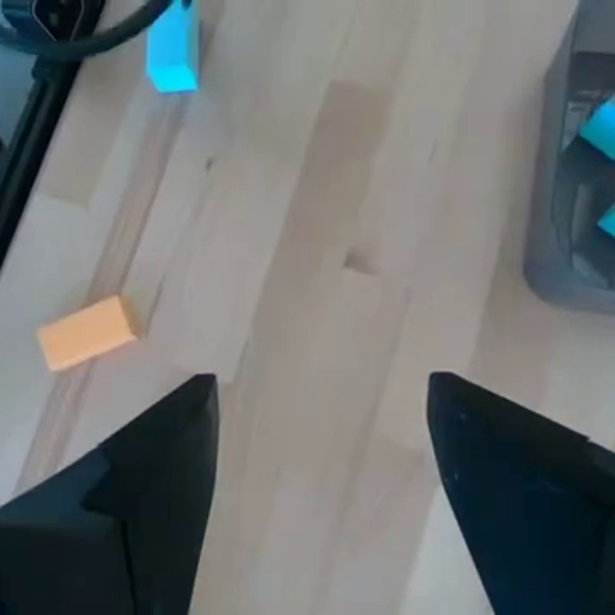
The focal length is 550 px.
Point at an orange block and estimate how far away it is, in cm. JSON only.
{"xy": [93, 332], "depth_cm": 37.1}
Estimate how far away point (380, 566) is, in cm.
33.9
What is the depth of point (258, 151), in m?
0.396
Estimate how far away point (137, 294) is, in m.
0.387
